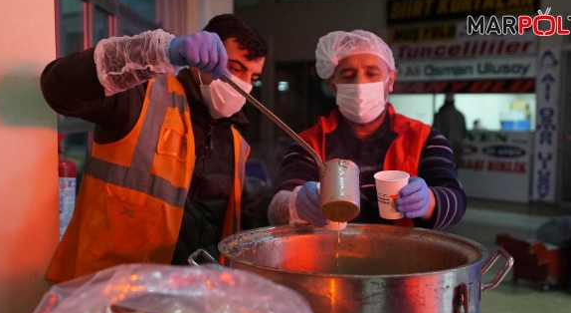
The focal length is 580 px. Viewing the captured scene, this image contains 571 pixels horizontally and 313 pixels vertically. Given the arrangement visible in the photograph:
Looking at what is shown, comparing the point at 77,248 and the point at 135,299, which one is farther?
the point at 77,248

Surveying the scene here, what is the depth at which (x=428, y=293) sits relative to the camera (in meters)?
1.11

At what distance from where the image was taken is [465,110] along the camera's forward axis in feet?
31.9

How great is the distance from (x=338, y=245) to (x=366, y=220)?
39 cm

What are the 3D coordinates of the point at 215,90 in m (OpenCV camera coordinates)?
(-0.24, -0.22, 1.97)

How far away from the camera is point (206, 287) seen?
1038 millimetres

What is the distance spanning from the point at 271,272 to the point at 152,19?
13.7 feet

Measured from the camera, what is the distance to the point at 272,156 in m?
6.46

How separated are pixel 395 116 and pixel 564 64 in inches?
273

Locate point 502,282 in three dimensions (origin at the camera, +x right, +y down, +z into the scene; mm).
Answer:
(1977, 1144, 5235)

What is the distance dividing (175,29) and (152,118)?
3184 millimetres

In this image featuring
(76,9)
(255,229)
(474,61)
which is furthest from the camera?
(474,61)

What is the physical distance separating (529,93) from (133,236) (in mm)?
7980

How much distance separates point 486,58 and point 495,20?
58 cm

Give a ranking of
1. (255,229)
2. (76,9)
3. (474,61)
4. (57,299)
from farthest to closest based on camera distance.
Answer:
1. (474,61)
2. (76,9)
3. (255,229)
4. (57,299)

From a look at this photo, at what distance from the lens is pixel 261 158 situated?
242 inches

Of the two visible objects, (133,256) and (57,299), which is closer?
(57,299)

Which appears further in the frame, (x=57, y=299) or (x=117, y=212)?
(x=117, y=212)

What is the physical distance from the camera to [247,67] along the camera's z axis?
2.01 metres

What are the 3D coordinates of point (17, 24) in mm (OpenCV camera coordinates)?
(-724, -356, 1572)

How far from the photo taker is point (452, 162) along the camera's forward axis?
6.49 feet

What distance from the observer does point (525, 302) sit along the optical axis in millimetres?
4630

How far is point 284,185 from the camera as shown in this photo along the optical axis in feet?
6.71
